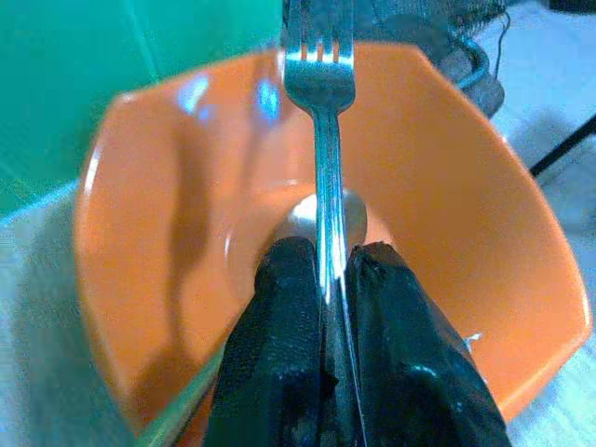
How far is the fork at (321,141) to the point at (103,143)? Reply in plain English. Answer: A straight line from the fork at (321,141) to the point at (103,143) would be 0.109 metres long.
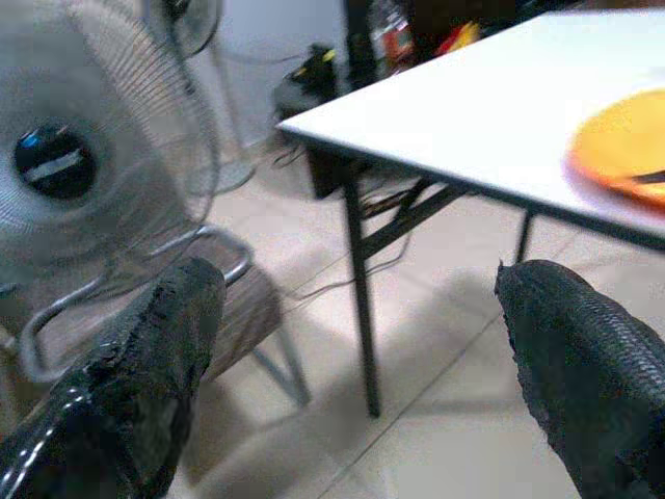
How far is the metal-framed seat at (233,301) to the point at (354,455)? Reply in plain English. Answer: A straight line from the metal-framed seat at (233,301) to the point at (354,455) would be 0.414 metres long.
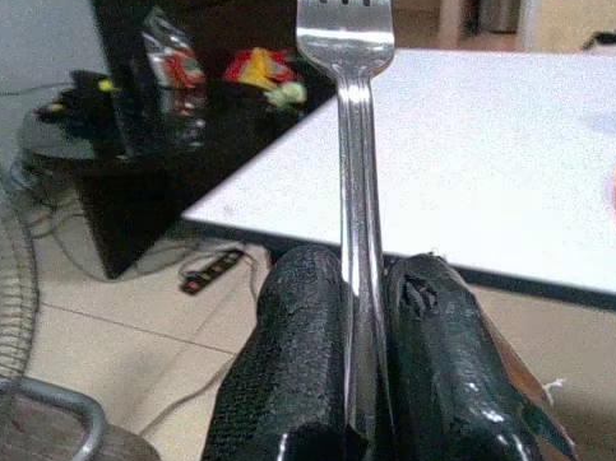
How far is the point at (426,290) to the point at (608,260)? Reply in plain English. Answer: A straight line from the point at (426,290) to the point at (608,260) would be 0.355 metres long.
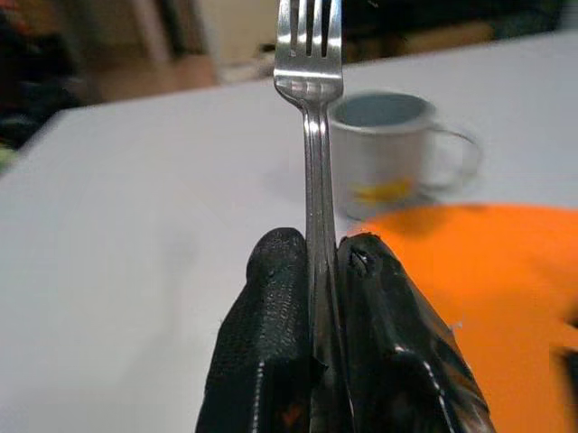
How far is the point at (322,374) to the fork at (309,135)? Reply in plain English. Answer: A straight line from the point at (322,374) to the fork at (309,135) would be 0.077 metres long.
